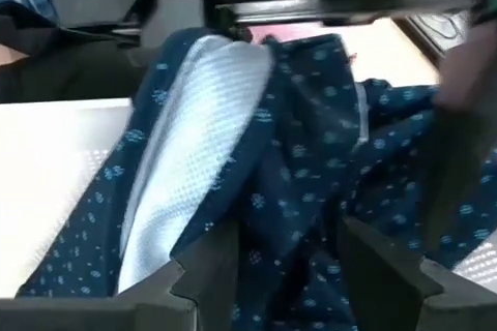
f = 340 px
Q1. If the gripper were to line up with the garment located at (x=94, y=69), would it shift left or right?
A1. left

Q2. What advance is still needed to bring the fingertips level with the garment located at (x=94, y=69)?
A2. approx. 0.226 m

